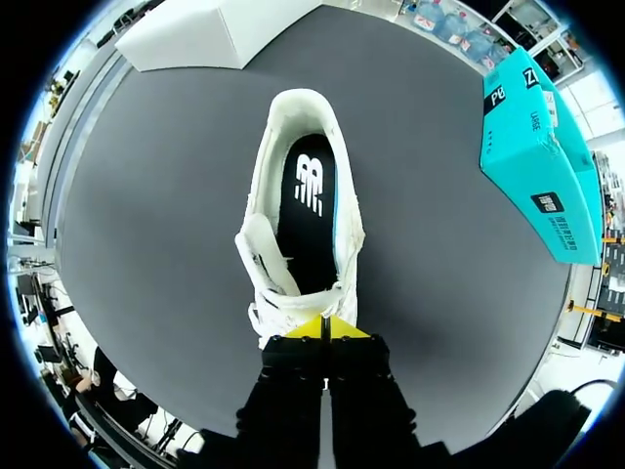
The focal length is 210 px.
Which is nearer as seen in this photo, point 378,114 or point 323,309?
point 323,309

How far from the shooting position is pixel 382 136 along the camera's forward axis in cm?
23.6

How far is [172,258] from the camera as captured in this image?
0.220 meters

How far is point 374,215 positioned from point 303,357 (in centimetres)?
19.0

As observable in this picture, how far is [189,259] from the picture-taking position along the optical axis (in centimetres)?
22.2

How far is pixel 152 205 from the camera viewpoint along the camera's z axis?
0.712 ft

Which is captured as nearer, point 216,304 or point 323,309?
point 323,309

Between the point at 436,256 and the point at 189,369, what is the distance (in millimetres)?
403

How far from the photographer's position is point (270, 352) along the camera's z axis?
0.077 meters

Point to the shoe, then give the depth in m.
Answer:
[293,117], 0.143 m

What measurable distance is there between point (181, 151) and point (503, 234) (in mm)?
519

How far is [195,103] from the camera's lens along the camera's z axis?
8.60 inches

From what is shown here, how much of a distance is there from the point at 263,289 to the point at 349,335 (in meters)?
0.065

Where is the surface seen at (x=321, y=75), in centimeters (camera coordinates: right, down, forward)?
(-0.8, -24.2, 23.0)

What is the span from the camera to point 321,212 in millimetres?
191

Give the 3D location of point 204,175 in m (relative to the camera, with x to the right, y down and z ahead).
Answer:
(-0.159, -0.084, 0.222)

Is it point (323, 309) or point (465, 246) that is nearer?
point (323, 309)

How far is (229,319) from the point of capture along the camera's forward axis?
226mm

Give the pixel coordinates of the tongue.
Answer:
[267,255]

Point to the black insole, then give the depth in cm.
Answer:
(312, 195), 19.1 cm
